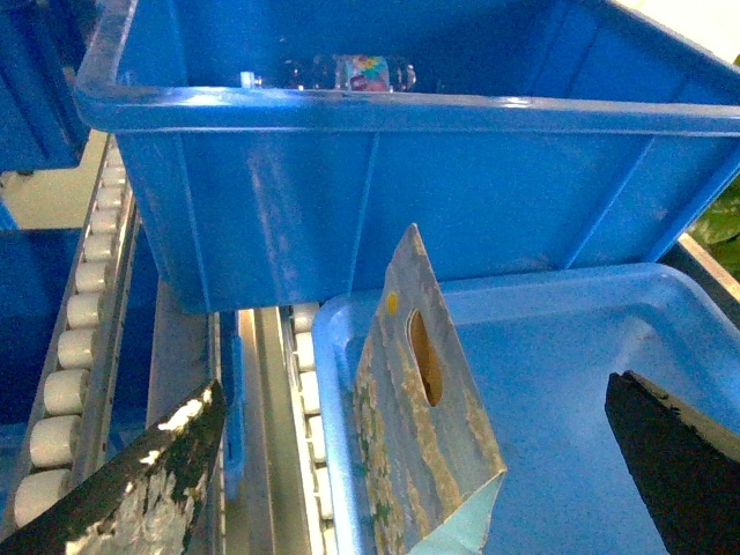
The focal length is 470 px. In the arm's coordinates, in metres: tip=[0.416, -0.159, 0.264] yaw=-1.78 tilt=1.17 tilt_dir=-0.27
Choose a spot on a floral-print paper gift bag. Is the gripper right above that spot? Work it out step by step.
Floral-print paper gift bag: pixel (435, 468)
Going straight down, the gripper lands at: (357, 530)
Error right in the image ≈ 0.025 m
Error up in the image ≈ 0.009 m
Image right, in the arm's axes = (cos(yaw), sin(yaw)) = (cos(-1.78), sin(-1.78)) = (-0.208, -0.978)
Image up, in the arm's axes = (-sin(yaw), cos(yaw)) = (0.978, -0.208)
Move = error right × image right + error up × image up = 0.025 × (-0.208, -0.978) + 0.009 × (0.978, -0.208) = (0.004, -0.026) m
New position = tip + move = (0.416, -0.159) + (0.004, -0.026) = (0.420, -0.185) m
Distance to move = √(0.004² + (-0.026)²) = 0.026 m
Lined up (within 0.02 m)? 0.026 ≥ 0.02, so no
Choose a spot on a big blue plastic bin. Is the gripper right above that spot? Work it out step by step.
Big blue plastic bin: pixel (579, 139)
Going straight down, the gripper lands at: (357, 530)
Error right in the image ≈ 0.131 m
Error up in the image ≈ 0.210 m
Image right, in the arm's axes = (cos(yaw), sin(yaw)) = (cos(-1.78), sin(-1.78)) = (-0.208, -0.978)
Image up, in the arm's axes = (-sin(yaw), cos(yaw)) = (0.978, -0.208)
Move = error right × image right + error up × image up = 0.131 × (-0.208, -0.978) + 0.210 × (0.978, -0.208) = (0.178, -0.172) m
New position = tip + move = (0.416, -0.159) + (0.178, -0.172) = (0.594, -0.331) m
Distance to move = √(0.178² + (-0.172)²) = 0.248 m
Lined up (within 0.02 m)? 0.248 ≥ 0.02, so no
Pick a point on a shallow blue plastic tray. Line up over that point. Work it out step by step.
Shallow blue plastic tray: pixel (546, 338)
Going straight down, the gripper lands at: (357, 530)
Error right in the image ≈ 0.159 m
Error up in the image ≈ 0.151 m
Image right, in the arm's axes = (cos(yaw), sin(yaw)) = (cos(-1.78), sin(-1.78)) = (-0.208, -0.978)
Image up, in the arm's axes = (-sin(yaw), cos(yaw)) = (0.978, -0.208)
Move = error right × image right + error up × image up = 0.159 × (-0.208, -0.978) + 0.151 × (0.978, -0.208) = (0.115, -0.187) m
New position = tip + move = (0.416, -0.159) + (0.115, -0.187) = (0.531, -0.346) m
Distance to move = √(0.115² + (-0.187)²) = 0.220 m
Already lined up (within 0.02 m)? 0.220 ≥ 0.02, so no
